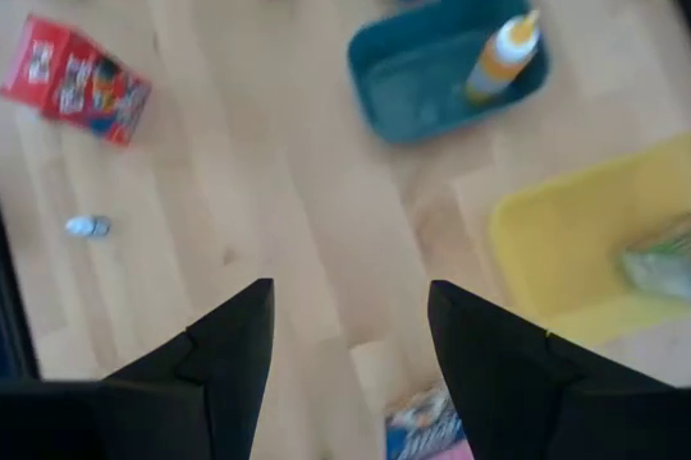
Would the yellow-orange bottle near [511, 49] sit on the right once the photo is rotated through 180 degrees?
no
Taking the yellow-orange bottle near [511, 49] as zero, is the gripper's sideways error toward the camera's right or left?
left
